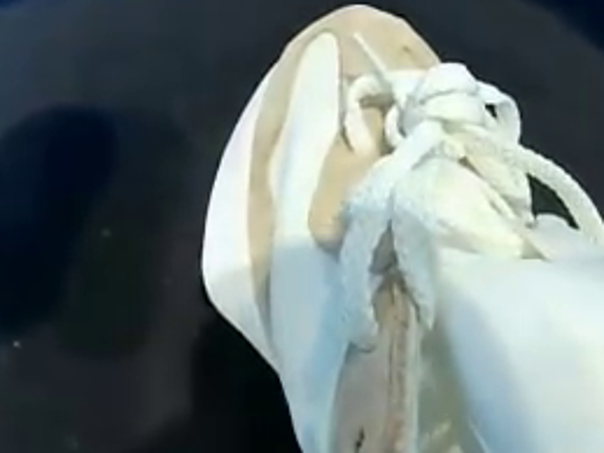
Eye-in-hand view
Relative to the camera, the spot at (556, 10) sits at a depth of 272 millimetres.
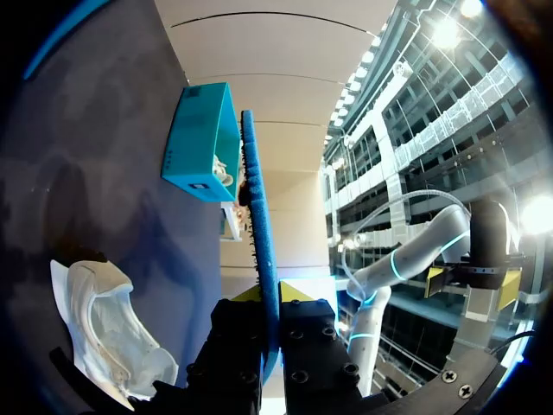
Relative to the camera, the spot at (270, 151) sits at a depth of 2647 millimetres.
